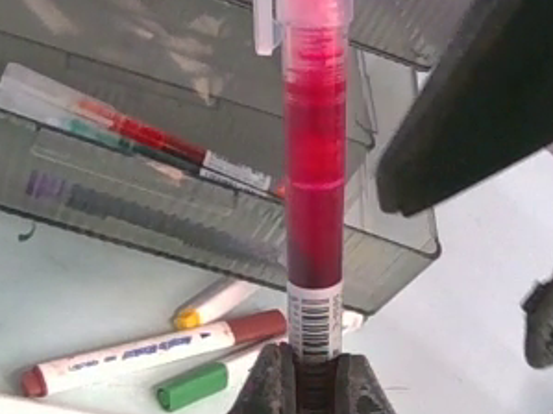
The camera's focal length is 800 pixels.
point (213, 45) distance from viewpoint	14.1 inches
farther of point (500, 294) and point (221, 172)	point (500, 294)
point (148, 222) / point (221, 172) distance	2.0 inches
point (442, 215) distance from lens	19.3 inches
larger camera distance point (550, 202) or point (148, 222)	point (550, 202)
